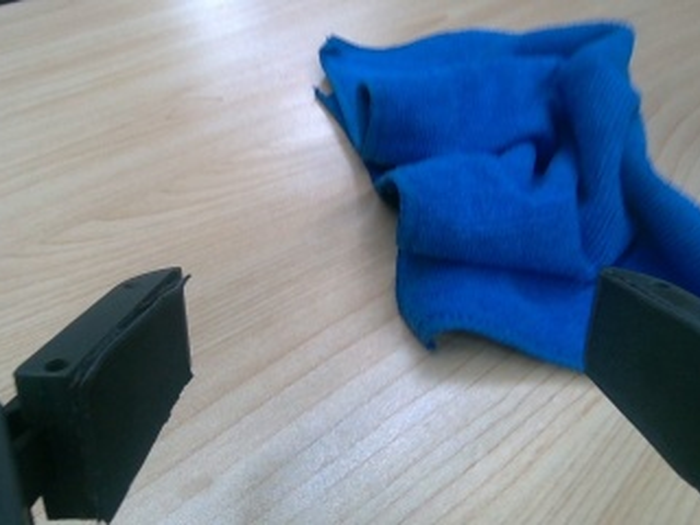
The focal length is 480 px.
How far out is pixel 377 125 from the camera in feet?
0.645

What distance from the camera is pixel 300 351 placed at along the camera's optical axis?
16.8 centimetres

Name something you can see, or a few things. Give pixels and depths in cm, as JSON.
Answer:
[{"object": "cloth", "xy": [508, 184], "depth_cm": 17.3}]

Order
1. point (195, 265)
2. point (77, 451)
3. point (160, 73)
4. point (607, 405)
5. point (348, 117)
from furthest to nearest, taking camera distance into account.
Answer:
point (160, 73) → point (348, 117) → point (195, 265) → point (607, 405) → point (77, 451)

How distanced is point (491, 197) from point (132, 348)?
0.432 feet

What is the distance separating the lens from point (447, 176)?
6.77 inches

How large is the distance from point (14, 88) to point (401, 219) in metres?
0.241

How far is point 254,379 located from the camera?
161 millimetres

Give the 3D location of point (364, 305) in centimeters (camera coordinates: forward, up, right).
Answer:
(18.1, -1.6, 0.5)

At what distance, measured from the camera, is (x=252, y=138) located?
0.239m

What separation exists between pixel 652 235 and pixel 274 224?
0.146 m

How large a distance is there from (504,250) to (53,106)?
244 mm

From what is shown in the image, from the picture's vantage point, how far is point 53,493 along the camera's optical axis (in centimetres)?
6.4

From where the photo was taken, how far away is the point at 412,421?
6.09 inches

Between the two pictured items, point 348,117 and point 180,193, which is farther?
point 348,117

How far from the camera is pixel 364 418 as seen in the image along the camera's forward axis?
0.507ft

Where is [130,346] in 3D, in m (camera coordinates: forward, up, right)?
(0.073, -0.013, -0.034)

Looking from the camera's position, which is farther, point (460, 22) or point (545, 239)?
point (460, 22)
